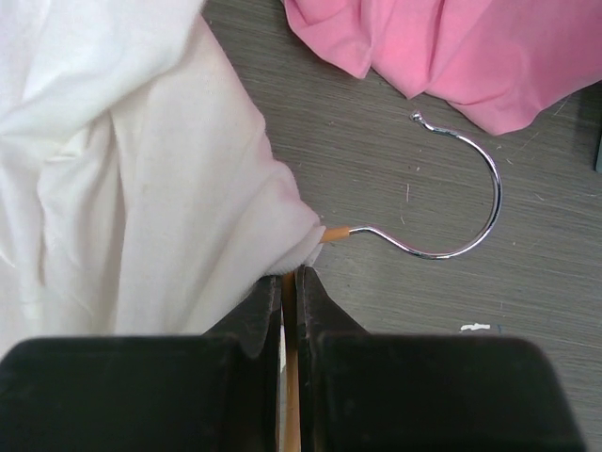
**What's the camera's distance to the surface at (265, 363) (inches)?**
2.8in.

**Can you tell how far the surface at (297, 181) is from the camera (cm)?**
33.9cm.

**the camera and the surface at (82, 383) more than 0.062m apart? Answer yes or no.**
No.

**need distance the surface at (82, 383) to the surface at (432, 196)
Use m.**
0.359m.

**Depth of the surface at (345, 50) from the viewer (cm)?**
30.3cm.

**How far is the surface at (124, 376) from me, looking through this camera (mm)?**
32mm.

